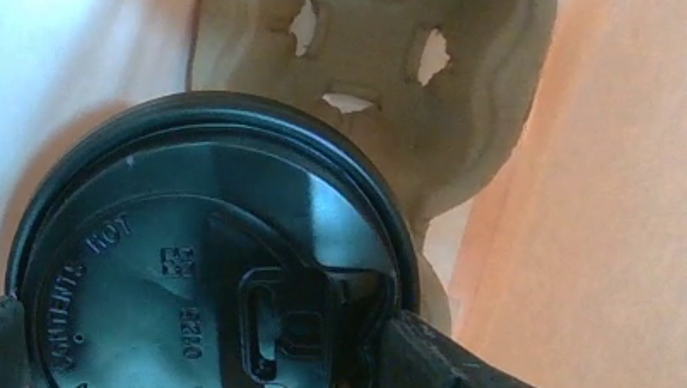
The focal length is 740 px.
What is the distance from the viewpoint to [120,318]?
0.139m

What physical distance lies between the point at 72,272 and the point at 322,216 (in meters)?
0.050

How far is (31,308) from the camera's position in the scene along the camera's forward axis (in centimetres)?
13.6

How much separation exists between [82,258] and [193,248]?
22 millimetres

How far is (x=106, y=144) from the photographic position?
0.450 ft

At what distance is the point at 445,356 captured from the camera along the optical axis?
113mm

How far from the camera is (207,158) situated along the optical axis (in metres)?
0.137

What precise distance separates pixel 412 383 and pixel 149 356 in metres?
0.053

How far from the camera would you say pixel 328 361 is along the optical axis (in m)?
0.143

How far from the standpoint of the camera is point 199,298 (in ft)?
0.459

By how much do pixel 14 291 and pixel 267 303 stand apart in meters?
0.052

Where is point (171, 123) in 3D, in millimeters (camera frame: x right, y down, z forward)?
(-33, -13, 138)

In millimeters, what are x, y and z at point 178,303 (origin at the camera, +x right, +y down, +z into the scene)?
(-32, 21, 140)

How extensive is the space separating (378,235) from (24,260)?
0.071 m

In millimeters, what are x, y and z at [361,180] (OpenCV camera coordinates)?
(3, -3, 145)

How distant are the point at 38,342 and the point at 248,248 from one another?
0.150ft

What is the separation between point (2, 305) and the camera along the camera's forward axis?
13.0 centimetres

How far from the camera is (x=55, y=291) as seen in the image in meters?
0.137
